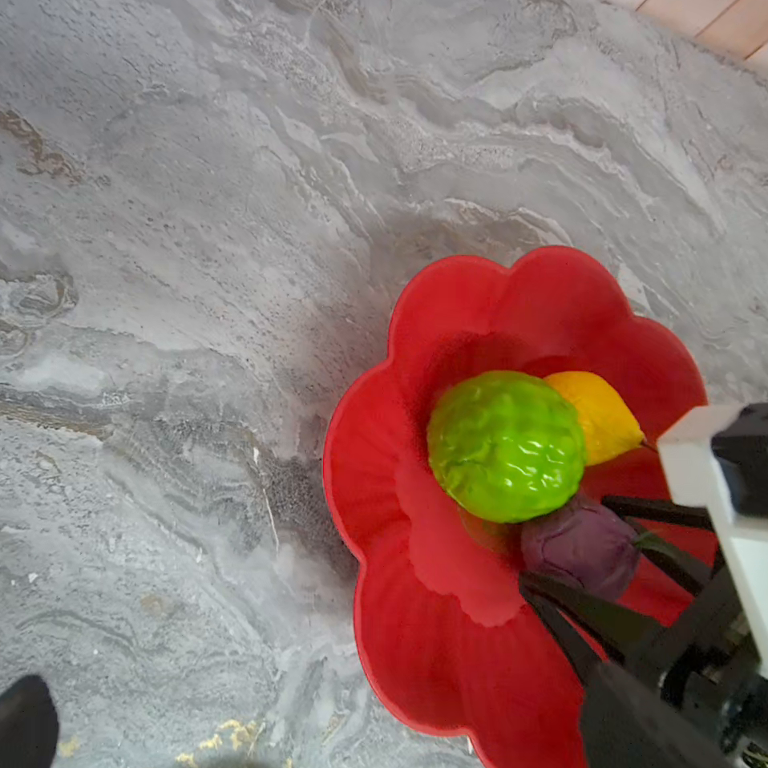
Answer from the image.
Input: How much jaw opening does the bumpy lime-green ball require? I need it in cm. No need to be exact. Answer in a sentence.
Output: The width across the bumpy lime-green ball works out to 7cm.
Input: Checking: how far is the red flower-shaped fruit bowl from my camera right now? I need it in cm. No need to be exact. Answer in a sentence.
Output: The red flower-shaped fruit bowl lies at roughly 28cm from the camera.
